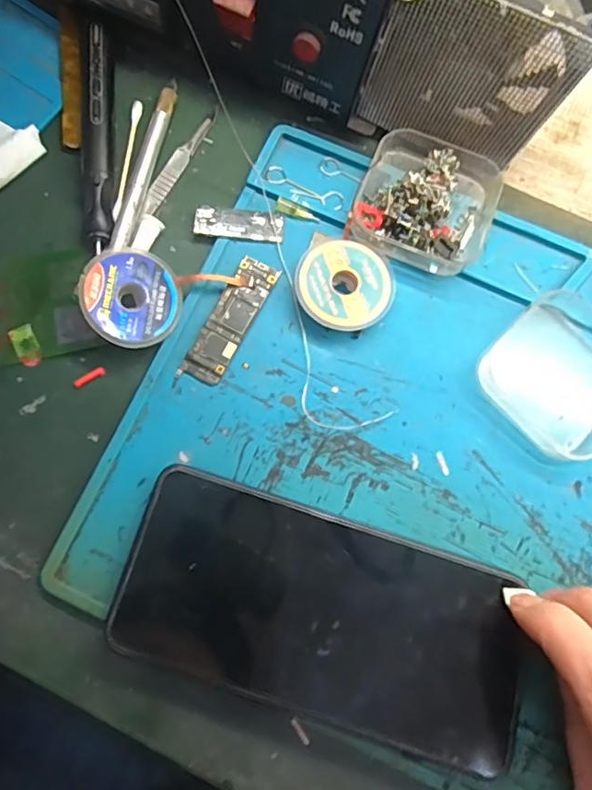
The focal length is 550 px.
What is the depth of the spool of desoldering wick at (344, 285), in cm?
25.8
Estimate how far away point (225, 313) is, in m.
0.254
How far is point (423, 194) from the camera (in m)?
0.255
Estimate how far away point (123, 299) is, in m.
0.247
